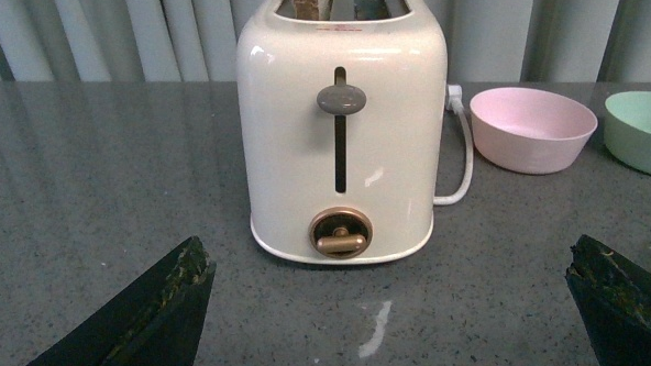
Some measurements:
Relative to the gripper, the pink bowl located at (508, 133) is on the right.
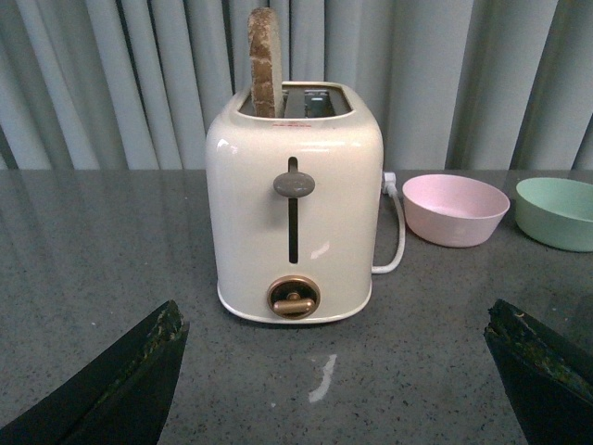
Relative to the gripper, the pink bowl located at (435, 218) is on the right.
